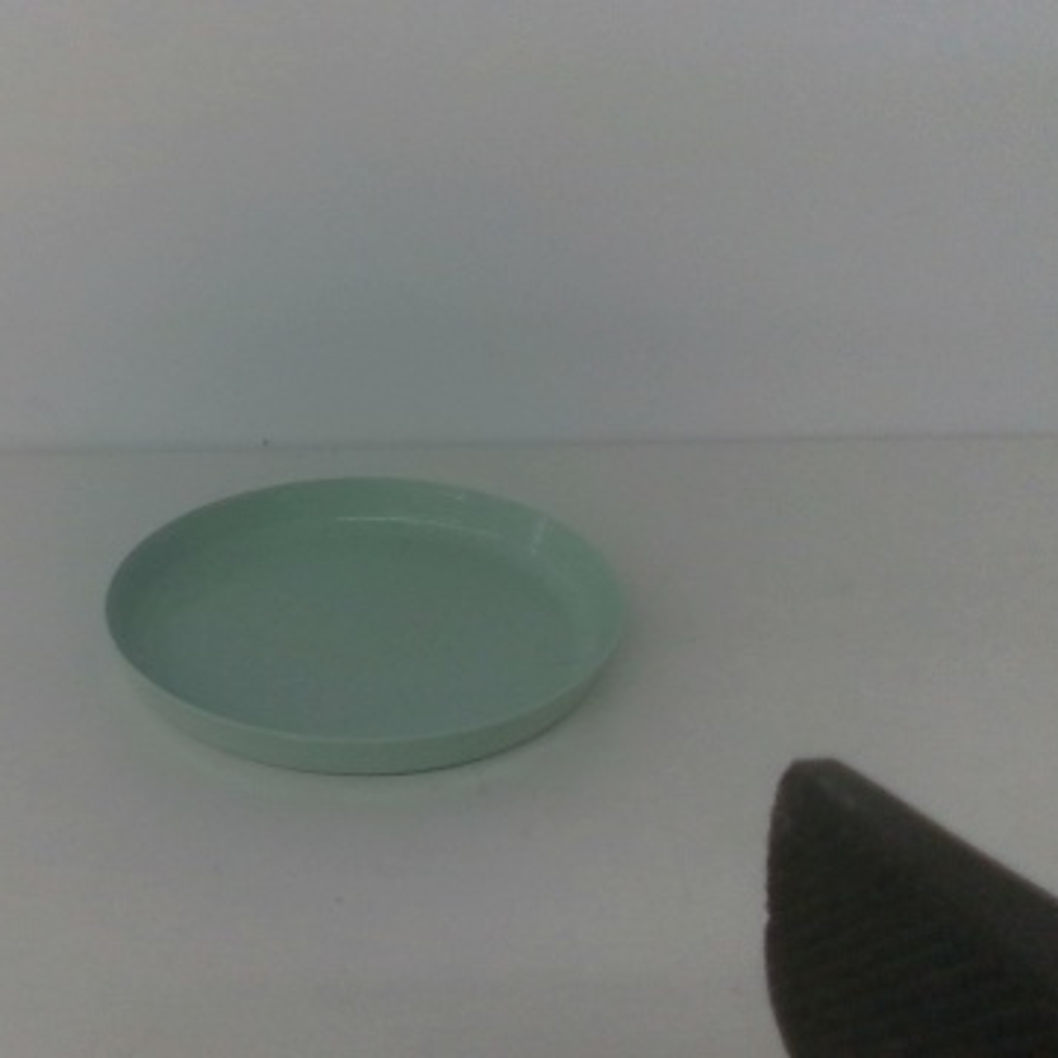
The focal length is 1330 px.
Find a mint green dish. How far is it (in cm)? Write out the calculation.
Pixel: (362, 621)
Edge pixels: (110, 625), (621, 625)
Size in pixels = 621 − 110 = 511 px
Physical size ≈ 17.8 cm
Depth = focal length × physical size ÷ size in pixels = 1330 × 17.8 ÷ 511 = 46.3 cm
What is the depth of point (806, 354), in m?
0.617
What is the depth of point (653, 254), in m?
0.594
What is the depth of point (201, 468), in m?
0.613
